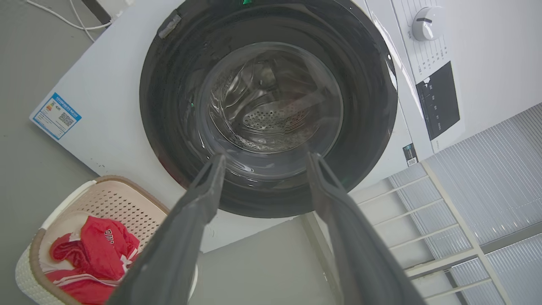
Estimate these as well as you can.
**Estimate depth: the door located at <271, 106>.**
Approximately 48.9 centimeters.

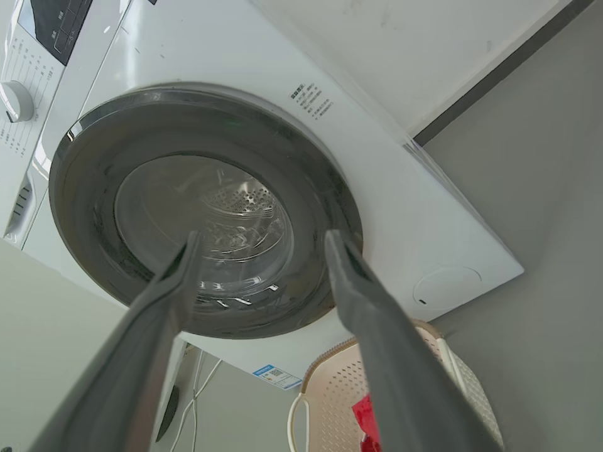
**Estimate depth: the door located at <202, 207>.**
Approximately 54.6 centimeters.

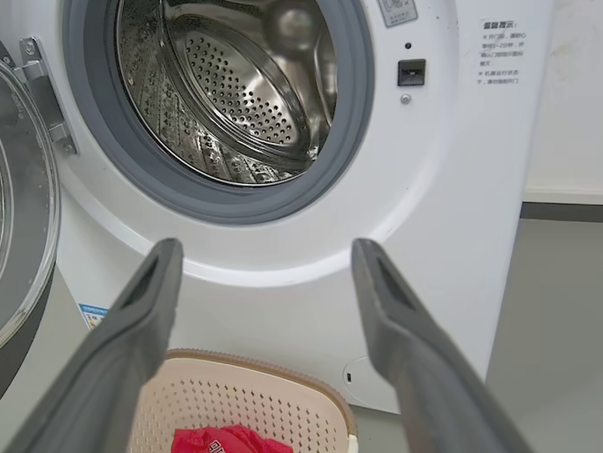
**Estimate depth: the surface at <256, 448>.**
Approximately 57.3 centimeters.

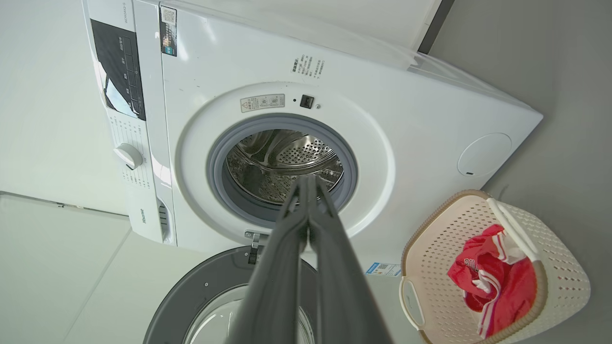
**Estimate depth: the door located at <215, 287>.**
Approximately 56.9 centimeters.

